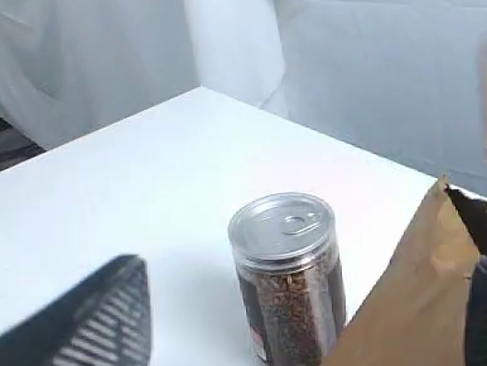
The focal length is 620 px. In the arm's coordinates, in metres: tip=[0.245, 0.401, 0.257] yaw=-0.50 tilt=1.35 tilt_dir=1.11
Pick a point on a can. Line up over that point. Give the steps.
Can: pixel (290, 285)
Spot straight below the gripper: below the picture
Error right in the picture ≈ -0.032 m
Error up in the picture ≈ 0.209 m
Picture right, in the arm's axes = (cos(yaw), sin(yaw)) = (cos(-0.50), sin(-0.50)) = (0.878, -0.479)
Picture up, in the arm's axes = (-sin(yaw), cos(yaw)) = (0.479, 0.878)
Move = error right * picture right + error up * picture up = -0.032 * (0.878, -0.479) + 0.209 * (0.479, 0.878) = (0.072, 0.199) m
New position = tip + move = (0.245, 0.401) + (0.072, 0.199) = (0.317, 0.600) m
Distance to move = sqrt(0.072^2 + 0.199^2) = 0.212 m
Lined up to begin with (within 0.02 m)? 0.212 >= 0.02, so no
